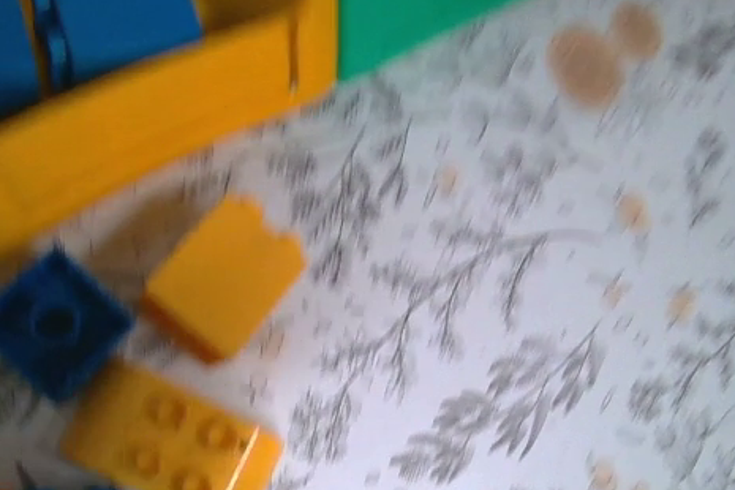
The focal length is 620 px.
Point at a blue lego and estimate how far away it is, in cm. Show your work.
Position in the image: (51, 321)
Endpoints: (13, 283), (100, 366)
Apparent size = √((100 - 13)² + (366 - 283)²) = 120 px
Real size ≈ 3.2 cm
Distance from the camera = focal length · real size / apparent size = 620 · 3.2 / 120 = 16.5 cm
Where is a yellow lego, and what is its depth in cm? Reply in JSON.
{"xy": [154, 437], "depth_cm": 17.4}
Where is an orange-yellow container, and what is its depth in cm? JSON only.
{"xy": [2, 182], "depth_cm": 14.7}
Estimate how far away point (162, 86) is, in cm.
16.2
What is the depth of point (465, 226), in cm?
24.0
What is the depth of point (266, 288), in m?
0.178
